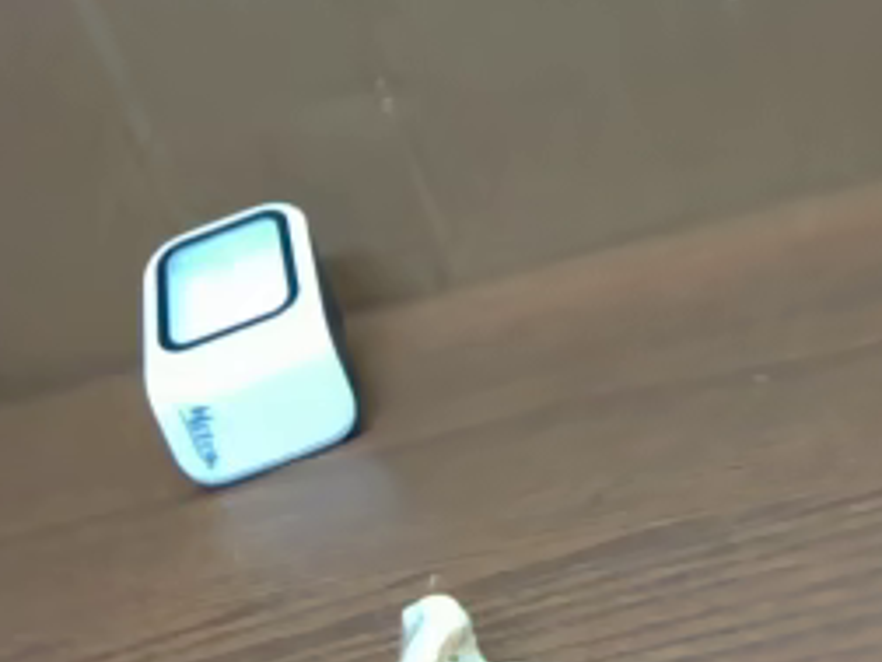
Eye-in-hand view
[request] Which side of centre would the scanner appear on in a copy of this photo wrongly mirrored left-to-right once, left or right?
[reply] right
[request] Would the scanner be cut away before the middle if you cropped the photo bit by bit from its right side?
[reply] no
